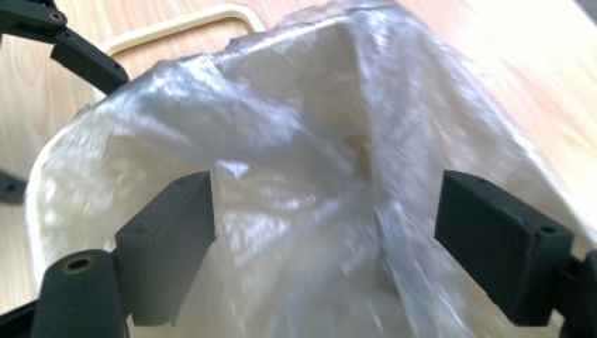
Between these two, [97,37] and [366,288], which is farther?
[97,37]

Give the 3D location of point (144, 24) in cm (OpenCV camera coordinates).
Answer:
(-15.2, -14.3, 30.1)

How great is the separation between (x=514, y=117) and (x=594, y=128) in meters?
0.069

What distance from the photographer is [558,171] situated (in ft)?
0.836

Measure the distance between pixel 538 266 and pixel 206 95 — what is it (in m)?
0.112

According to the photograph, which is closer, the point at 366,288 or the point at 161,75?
the point at 161,75

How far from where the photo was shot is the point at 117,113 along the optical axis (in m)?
0.107

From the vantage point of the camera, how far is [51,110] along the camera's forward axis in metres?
0.271

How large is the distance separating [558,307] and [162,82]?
0.128 meters

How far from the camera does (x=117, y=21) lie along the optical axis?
0.991 feet

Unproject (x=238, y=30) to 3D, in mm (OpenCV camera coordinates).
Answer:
(-58, -135, 298)

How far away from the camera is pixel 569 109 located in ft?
0.899

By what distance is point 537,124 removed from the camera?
0.269 m

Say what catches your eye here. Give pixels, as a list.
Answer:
- bag (303, 162)

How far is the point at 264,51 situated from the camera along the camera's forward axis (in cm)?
11.8

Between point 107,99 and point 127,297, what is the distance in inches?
2.86

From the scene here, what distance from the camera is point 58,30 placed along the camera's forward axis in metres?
0.165

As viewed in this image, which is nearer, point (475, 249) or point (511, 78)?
point (475, 249)
